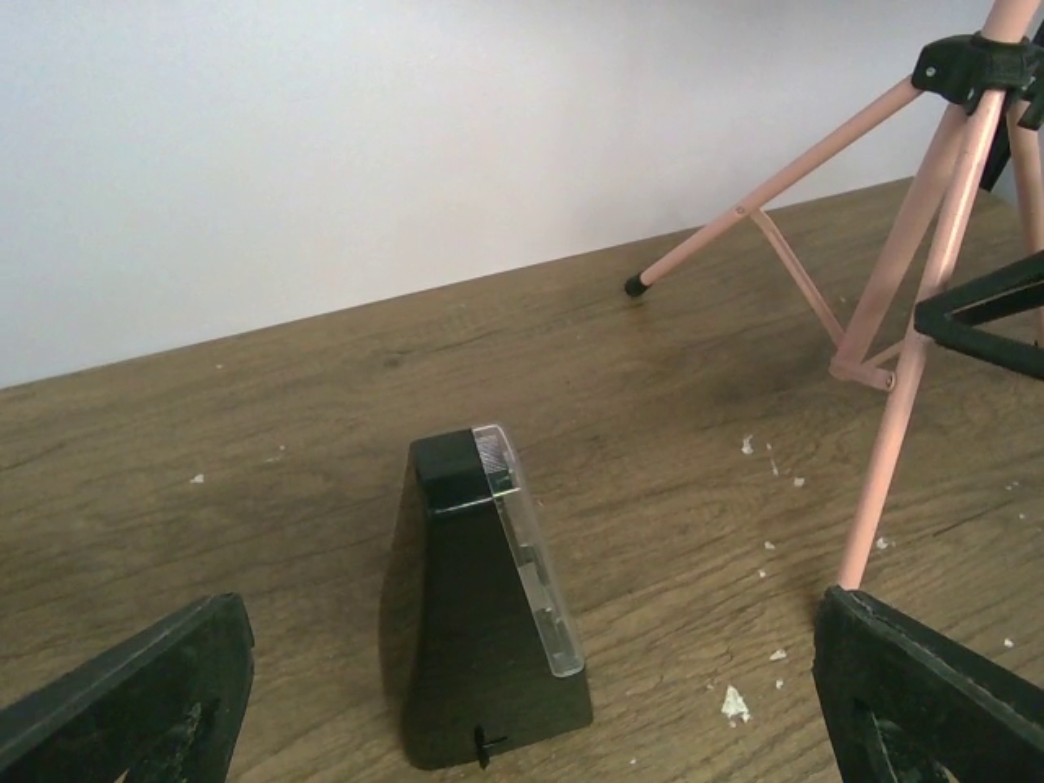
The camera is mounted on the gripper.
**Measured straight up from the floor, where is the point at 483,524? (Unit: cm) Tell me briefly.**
It's 18.9cm up.

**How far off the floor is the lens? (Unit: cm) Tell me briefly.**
It's 38.4cm up.

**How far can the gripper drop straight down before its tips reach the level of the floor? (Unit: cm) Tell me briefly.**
The drop is 29.1cm.

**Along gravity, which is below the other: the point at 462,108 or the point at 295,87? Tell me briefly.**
The point at 462,108 is lower.

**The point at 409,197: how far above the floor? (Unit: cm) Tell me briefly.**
Its height is 9.8cm.

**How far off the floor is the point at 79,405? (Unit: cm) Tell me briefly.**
Its height is 0.0cm.

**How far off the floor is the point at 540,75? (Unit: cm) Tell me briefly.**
It's 18.5cm up.

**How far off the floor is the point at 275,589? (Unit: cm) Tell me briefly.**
Its height is 0.0cm.

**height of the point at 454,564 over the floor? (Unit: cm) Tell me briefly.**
It's 17.2cm up.

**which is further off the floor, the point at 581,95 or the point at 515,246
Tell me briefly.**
It's the point at 581,95.

